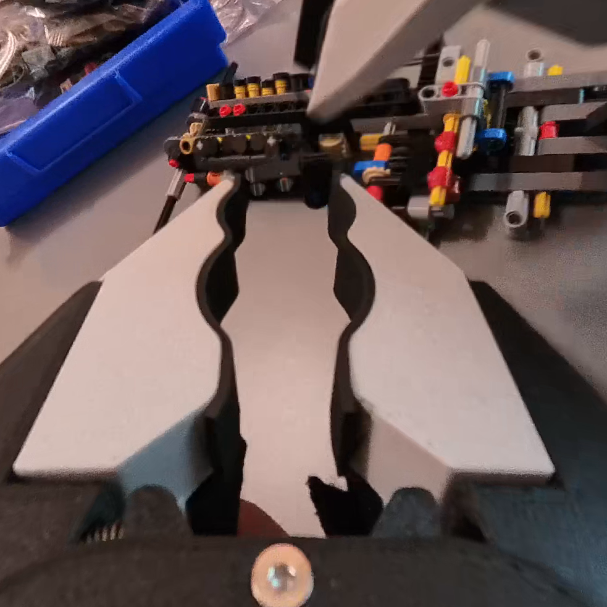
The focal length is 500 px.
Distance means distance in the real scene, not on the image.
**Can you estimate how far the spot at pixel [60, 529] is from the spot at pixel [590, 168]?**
19.4 centimeters

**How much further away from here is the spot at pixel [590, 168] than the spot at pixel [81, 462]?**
11.4 centimeters

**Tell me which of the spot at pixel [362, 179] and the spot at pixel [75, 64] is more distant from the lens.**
the spot at pixel [75, 64]

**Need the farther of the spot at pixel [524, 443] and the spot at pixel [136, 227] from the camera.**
the spot at pixel [136, 227]

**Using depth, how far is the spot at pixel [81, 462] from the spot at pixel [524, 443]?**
5.8 centimeters

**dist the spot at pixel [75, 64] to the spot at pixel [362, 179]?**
20.6 centimeters

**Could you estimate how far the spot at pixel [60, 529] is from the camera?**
6.0 centimeters

